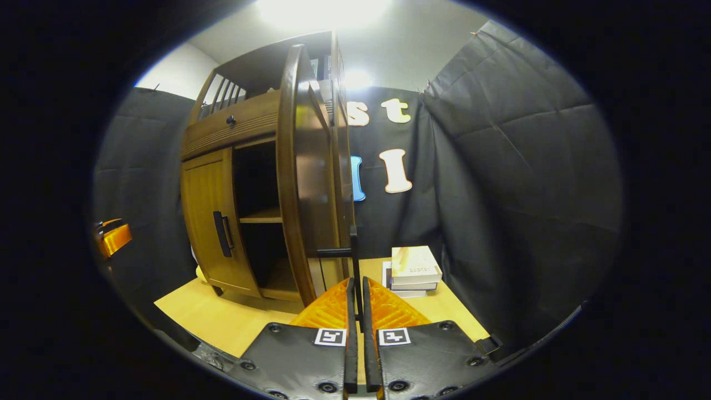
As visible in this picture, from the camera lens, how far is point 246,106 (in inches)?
13.65

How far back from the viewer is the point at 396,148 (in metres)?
1.063

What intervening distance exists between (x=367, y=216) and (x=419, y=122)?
83.1cm

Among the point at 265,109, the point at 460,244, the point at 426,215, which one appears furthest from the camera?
the point at 426,215

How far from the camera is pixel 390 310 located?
85mm

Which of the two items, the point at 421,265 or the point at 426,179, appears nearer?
the point at 421,265

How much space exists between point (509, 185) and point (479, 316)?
26.62 inches

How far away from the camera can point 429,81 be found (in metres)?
0.952

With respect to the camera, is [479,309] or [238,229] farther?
[479,309]

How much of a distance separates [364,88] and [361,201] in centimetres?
108.0

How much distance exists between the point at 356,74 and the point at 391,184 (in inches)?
47.23

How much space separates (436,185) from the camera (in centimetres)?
100.6

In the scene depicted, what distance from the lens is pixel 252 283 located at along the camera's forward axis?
0.413 meters

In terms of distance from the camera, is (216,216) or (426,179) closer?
(216,216)

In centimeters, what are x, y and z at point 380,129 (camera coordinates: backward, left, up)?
(-108.2, -15.3, 56.0)

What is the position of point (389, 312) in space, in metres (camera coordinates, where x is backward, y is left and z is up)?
(-0.083, -0.018, -0.070)

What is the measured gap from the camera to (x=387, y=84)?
3.966 feet

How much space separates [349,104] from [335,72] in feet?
2.448

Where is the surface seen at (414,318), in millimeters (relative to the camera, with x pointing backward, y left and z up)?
(-74, -31, -70)

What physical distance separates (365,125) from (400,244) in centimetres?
91.6

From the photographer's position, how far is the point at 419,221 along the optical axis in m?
1.039

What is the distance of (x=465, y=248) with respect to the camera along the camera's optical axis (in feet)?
2.495

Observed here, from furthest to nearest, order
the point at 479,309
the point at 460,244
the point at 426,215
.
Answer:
the point at 426,215 → the point at 460,244 → the point at 479,309
